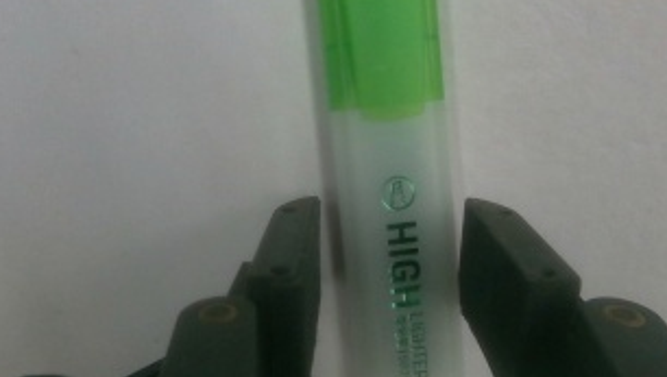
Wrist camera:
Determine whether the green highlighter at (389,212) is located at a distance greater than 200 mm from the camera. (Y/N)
N.
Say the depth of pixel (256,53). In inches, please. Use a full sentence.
From the lens, pixel (256,53) is about 4.2 in away.
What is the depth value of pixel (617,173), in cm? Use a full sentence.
The range from the camera to pixel (617,173) is 11.8 cm.
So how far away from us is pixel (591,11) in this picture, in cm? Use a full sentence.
The camera is separated from pixel (591,11) by 11.1 cm.
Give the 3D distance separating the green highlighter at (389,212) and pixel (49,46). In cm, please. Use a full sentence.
The 3D distance between the green highlighter at (389,212) and pixel (49,46) comes to 8.1 cm.
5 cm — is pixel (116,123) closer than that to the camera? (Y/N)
N.
